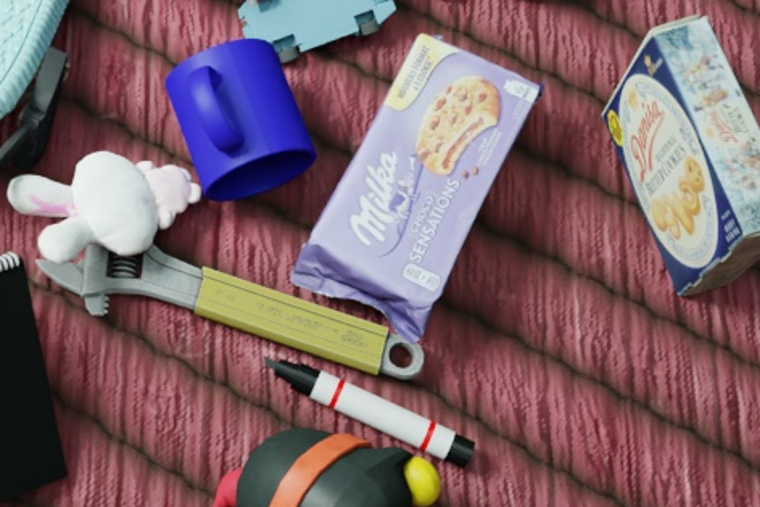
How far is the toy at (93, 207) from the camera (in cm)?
97.3
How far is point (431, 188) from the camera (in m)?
0.97
